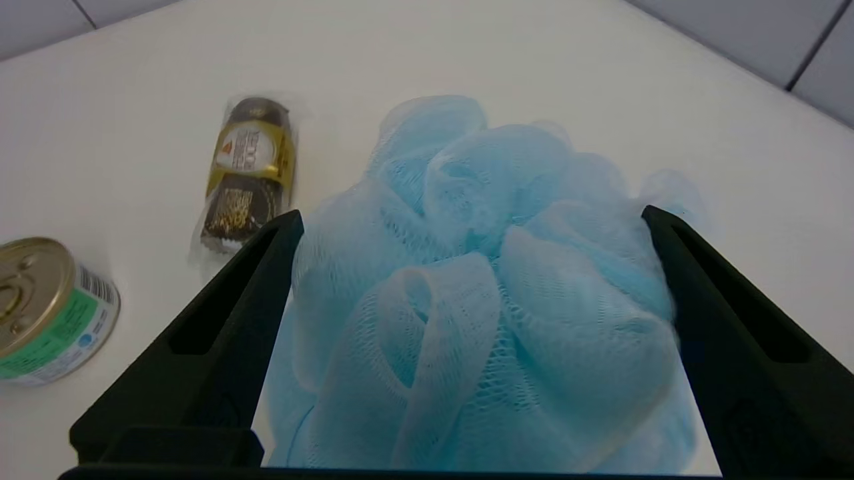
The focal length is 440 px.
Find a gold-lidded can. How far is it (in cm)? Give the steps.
Location: (61, 302)
Endpoints: (60, 243), (60, 377)
Size in pixels = 377 − 243 = 134 px
True size ≈ 6.4 cm
Depth = focal length × true size ÷ size in pixels = 440 × 6.4 ÷ 134 = 21.0 cm
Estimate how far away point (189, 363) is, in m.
0.075
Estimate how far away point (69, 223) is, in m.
0.266
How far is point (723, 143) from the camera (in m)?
0.265
